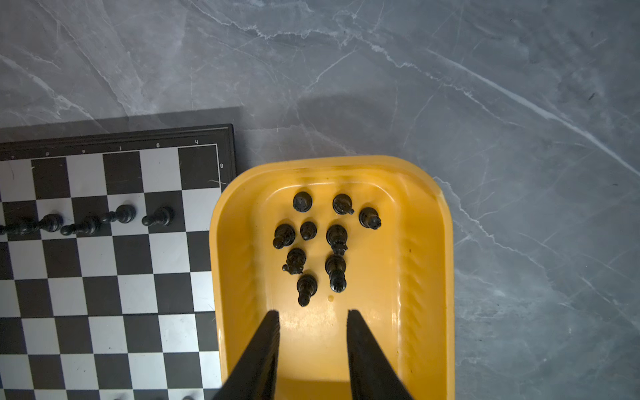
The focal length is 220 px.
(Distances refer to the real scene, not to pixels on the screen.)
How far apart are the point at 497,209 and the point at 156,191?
31.0cm

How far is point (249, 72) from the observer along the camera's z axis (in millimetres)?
210

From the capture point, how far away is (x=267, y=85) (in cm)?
21.0

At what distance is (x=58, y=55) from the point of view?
0.219 meters

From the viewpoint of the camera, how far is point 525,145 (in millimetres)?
200

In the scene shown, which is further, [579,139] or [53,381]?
[53,381]

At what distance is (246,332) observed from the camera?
0.191m

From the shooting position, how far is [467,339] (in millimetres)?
217

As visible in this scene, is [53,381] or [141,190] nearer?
[141,190]

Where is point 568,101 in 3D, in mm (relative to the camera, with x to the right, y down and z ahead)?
(223, -75, 196)

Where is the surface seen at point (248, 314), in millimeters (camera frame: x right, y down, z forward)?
(-56, 100, 198)

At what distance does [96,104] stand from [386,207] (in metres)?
0.296

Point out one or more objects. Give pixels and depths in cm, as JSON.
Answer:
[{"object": "yellow tray", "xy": [447, 242], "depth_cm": 14.5}]

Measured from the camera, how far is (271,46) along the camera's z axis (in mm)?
207

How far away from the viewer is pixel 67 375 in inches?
8.77

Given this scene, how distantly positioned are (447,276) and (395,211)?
7.0 centimetres

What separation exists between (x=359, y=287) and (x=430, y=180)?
0.398 ft
